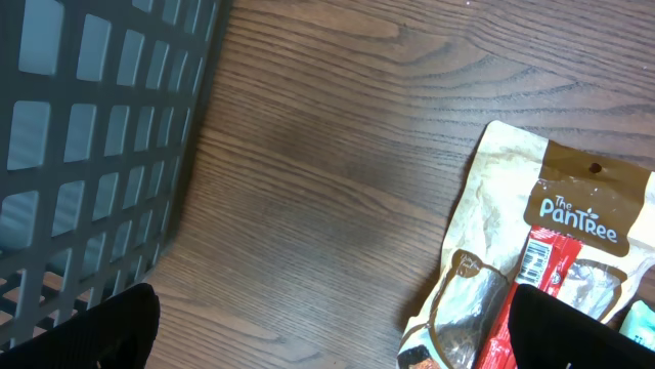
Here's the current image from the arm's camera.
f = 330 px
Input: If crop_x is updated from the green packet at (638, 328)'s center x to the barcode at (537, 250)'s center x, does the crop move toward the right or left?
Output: left
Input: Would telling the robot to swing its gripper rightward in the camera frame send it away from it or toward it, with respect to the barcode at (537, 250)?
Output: toward it
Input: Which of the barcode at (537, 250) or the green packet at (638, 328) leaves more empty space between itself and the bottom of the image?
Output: the barcode
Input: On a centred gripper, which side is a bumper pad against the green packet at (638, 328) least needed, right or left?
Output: left
